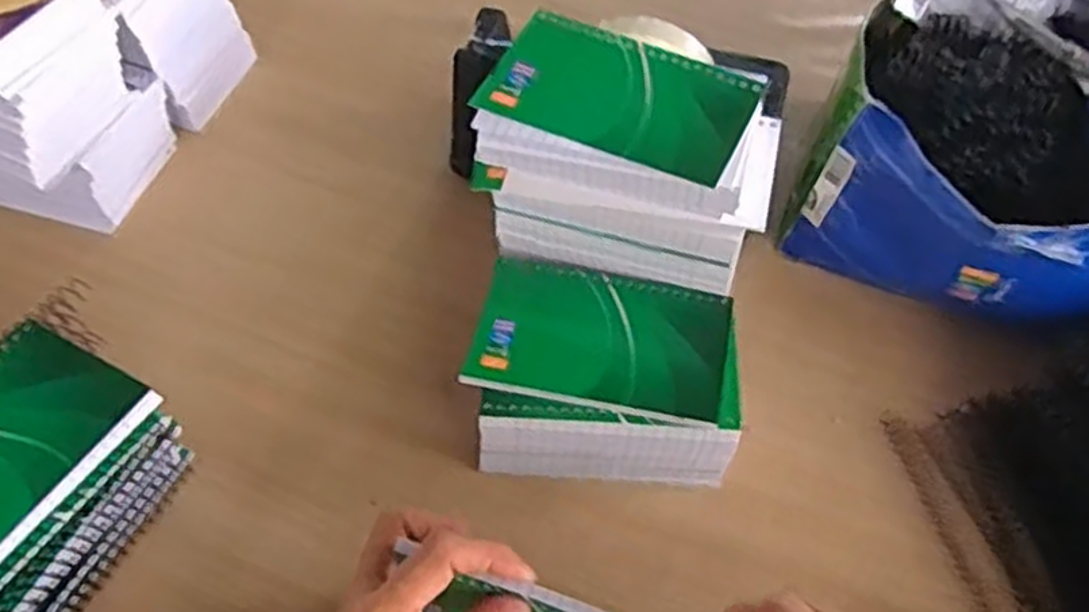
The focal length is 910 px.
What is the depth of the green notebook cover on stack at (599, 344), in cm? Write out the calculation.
Opposite edges: (477, 319), (738, 367)
Physical size: about 13.7 cm
Size in the image = sqrt((738 - 477)^2 + (367 - 319)^2) = 265 px
Distance = focal length * physical size / size in the image = 910 * 13.7 / 265 = 47.0 cm
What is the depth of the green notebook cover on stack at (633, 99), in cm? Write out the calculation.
Opposite edges: (501, 56), (743, 137)
Physical size: about 12.6 cm
Size in the image = sqrt((743 - 501)^2 + (137 - 56)^2) = 255 px
Distance = focal length * physical size / size in the image = 910 * 12.6 / 255 = 45.0 cm
